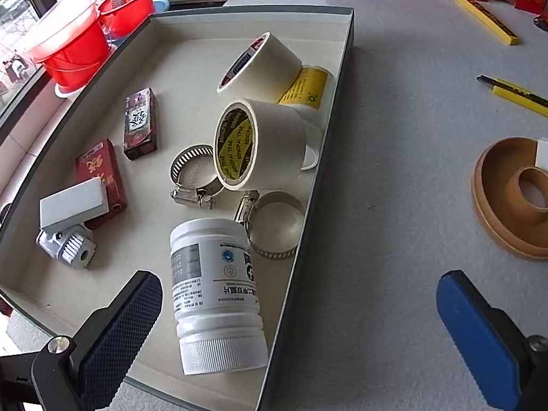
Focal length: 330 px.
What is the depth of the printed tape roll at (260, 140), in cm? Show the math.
Real size ≈ 4.4 cm
Opposite edges: (261, 101), (261, 190)
Size in pixels = 190 − 101 = 89 px
Distance = focal length × real size ÷ size in pixels = 330 × 4.4 ÷ 89 = 16.3 cm
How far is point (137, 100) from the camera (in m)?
0.238
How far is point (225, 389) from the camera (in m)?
0.137
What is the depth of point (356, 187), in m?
0.195
